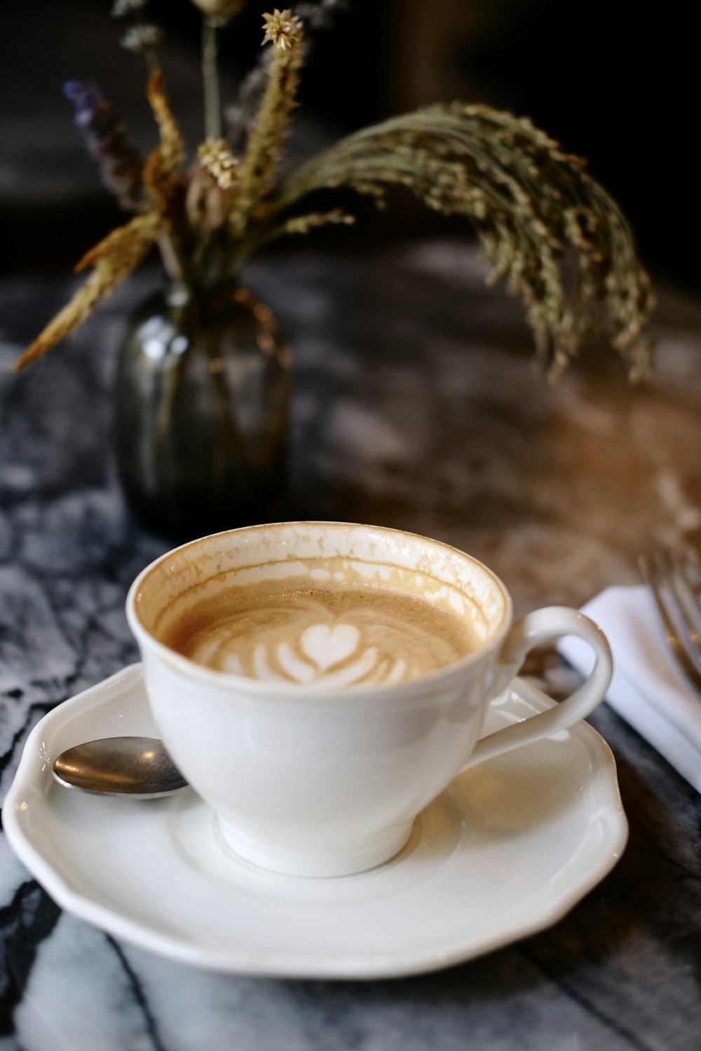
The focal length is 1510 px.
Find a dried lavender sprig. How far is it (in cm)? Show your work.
Location: (107, 144)
Edge pixels: (76, 80), (141, 210)
Apparent size = √((141 - 76)² + (210 - 80)²) = 145 px
True size ≈ 5.1 cm
Distance = focal length · true size / apparent size = 1510 · 5.1 / 145 = 53.1 cm
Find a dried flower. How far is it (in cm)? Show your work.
Location: (507, 216)
Edge pixels: (366, 128), (650, 311)
Apparent size = √((650 - 366)² + (311 - 128)²) = 338 px
True size ≈ 11.8 cm
Distance = focal length · true size / apparent size = 1510 · 11.8 / 338 = 52.7 cm
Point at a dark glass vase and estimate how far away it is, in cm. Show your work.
Location: (203, 413)
Edge pixels: (201, 535), (203, 296)
Apparent size = √((203 - 201)² + (535 - 296)²) = 239 px
True size ≈ 9.5 cm
Distance = focal length · true size / apparent size = 1510 · 9.5 / 239 = 60.0 cm
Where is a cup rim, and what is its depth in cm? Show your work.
Location: (311, 689)
Edge pixels: (132, 630), (503, 636)
Apparent size = √((503 - 132)² + (636 - 630)²) = 371 px
True size ≈ 9.3 cm
Distance = focal length · true size / apparent size = 1510 · 9.3 / 371 = 37.9 cm
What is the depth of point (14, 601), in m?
0.556
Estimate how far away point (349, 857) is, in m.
0.401
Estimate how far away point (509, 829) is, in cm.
41.7
